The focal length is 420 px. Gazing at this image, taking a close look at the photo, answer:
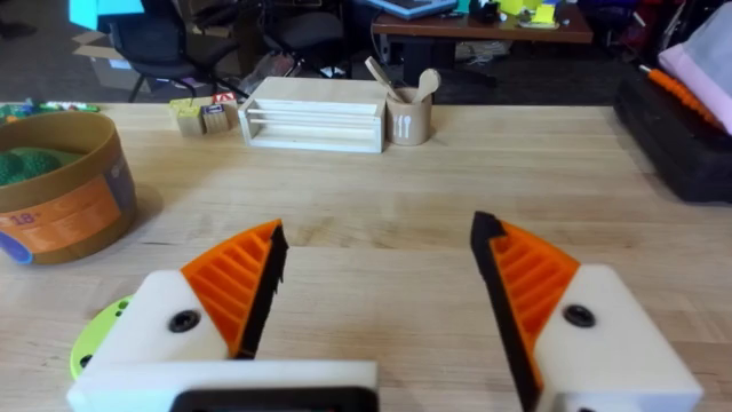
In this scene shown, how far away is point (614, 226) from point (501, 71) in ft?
7.843

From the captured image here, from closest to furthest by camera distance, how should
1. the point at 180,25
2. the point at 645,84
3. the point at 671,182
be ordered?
the point at 671,182, the point at 645,84, the point at 180,25

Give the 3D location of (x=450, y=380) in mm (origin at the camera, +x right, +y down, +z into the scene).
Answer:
(56, 128, 297)

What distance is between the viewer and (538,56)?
9.137ft

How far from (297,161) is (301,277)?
0.185 m

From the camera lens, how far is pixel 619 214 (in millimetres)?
423

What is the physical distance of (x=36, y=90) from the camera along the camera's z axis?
2.704 meters

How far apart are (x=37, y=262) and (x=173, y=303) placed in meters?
0.364

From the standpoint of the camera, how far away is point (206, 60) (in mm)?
2046

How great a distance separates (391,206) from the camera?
1.458ft

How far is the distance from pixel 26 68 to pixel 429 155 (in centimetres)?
366.4

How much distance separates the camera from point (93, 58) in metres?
2.655

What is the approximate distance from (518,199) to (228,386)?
0.400 m

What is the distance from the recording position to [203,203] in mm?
457

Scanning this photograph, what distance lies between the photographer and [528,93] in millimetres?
2352

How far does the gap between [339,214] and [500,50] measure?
2.719 m

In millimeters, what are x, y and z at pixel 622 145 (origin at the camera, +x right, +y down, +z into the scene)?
(309, -67, 514)

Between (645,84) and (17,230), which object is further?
(645,84)

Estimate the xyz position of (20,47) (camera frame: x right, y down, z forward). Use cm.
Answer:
(-280.4, -122.0, 334.3)

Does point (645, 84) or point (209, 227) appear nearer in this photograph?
point (209, 227)

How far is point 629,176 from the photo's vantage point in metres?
0.468

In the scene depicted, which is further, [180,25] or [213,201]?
[180,25]

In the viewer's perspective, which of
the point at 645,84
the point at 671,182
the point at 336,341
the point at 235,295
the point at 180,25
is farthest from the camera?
the point at 180,25
